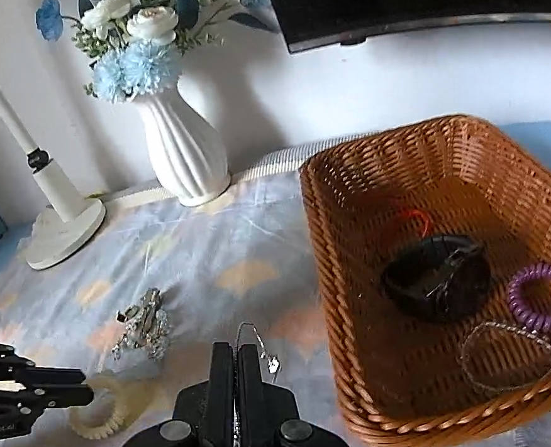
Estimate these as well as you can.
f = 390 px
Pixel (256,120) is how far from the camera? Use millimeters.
about 522 mm

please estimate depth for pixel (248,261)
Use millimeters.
about 375 mm

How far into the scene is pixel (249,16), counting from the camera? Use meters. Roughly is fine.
about 0.42 m

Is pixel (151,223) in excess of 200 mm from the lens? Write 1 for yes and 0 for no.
1

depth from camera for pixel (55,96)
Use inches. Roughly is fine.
about 21 in

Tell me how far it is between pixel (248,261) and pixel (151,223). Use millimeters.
about 188 mm

